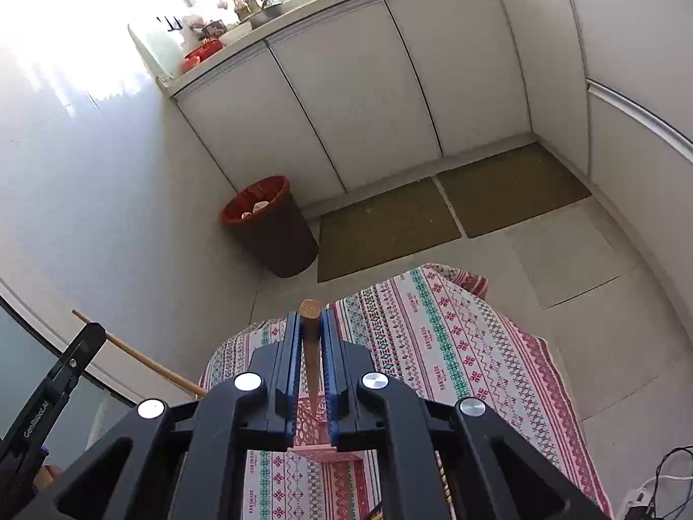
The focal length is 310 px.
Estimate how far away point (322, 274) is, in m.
1.081
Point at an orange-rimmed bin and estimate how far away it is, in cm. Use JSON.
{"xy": [276, 233], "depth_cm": 102.9}
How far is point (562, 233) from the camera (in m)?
0.703
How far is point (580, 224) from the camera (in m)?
0.680
